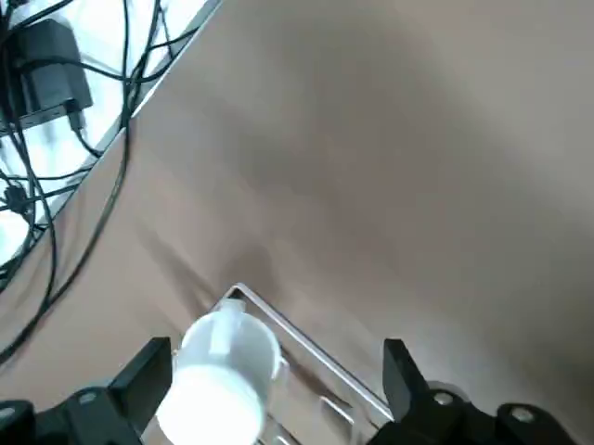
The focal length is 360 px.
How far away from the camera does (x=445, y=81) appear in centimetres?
32.9

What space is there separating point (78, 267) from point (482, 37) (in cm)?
47.6

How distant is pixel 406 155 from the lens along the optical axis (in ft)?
1.116

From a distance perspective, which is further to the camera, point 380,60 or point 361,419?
point 361,419

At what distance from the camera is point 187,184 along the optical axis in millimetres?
379

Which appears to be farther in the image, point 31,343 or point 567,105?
point 31,343

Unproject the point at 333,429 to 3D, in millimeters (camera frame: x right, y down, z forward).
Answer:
(37, 211, 373)

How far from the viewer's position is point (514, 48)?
31.7cm

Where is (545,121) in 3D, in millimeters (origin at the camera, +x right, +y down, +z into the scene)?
(220, -95, 318)

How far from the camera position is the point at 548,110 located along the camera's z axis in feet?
1.040

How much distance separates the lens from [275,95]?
14.00 inches

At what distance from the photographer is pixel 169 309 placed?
394 mm

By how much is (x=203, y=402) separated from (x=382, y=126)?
0.900 ft

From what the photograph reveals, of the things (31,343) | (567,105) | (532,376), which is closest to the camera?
(567,105)

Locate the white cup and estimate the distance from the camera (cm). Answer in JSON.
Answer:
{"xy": [220, 376], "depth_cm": 21.1}

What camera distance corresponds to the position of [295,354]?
1.227 feet

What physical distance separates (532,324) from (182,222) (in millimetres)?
359

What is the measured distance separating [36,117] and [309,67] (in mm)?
300
